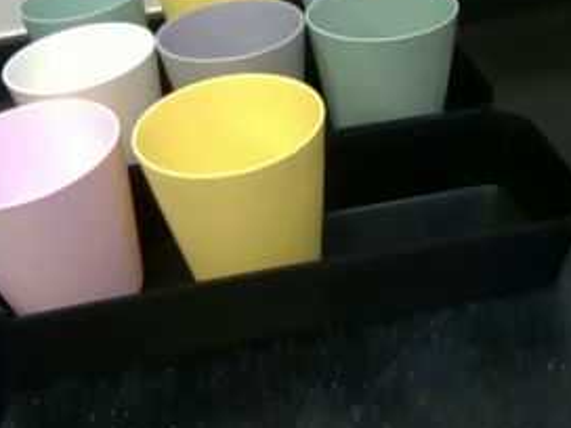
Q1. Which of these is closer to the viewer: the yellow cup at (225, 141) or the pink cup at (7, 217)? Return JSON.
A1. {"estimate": "pink cup"}

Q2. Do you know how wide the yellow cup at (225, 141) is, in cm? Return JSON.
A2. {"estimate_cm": 6.2}

